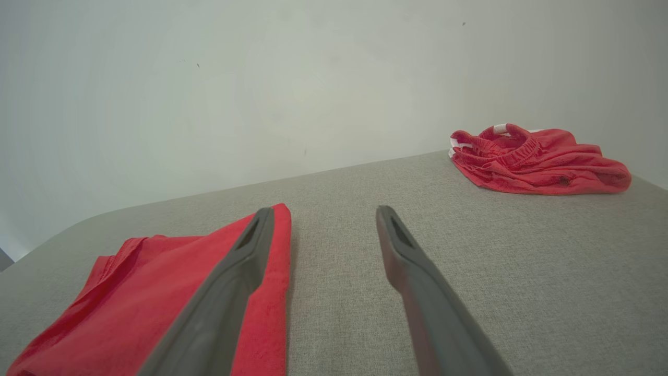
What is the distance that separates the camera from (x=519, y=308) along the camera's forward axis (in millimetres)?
184

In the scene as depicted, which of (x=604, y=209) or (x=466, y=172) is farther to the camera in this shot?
(x=466, y=172)

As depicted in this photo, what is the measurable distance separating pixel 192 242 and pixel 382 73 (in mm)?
508

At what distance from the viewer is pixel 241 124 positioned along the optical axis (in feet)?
2.069

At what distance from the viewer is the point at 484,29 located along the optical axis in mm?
512

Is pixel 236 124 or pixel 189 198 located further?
pixel 236 124

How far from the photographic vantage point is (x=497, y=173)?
30.7 cm

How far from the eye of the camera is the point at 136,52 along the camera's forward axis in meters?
0.568

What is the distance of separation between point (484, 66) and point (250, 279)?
66.2 centimetres

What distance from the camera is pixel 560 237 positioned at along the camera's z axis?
23.1cm

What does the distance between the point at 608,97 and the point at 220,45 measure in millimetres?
874

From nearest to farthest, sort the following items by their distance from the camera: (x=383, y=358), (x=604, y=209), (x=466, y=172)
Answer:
(x=383, y=358), (x=604, y=209), (x=466, y=172)

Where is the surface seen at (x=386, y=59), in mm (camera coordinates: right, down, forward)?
(114, -318, 549)

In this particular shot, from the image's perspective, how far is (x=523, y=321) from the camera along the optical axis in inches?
6.92

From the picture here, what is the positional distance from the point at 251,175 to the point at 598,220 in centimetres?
66.7

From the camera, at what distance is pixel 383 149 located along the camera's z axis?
2.096 ft

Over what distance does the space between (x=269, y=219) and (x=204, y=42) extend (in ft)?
2.079

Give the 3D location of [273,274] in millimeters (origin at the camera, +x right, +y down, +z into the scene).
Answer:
(-51, 57, 220)

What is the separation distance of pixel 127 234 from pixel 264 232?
1.328 ft

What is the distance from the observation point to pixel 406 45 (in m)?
0.535

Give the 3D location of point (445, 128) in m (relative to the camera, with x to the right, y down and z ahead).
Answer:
(0.263, -0.188, 0.606)

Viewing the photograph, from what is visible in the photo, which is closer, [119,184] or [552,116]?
[552,116]

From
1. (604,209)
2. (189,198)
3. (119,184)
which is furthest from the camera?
(119,184)
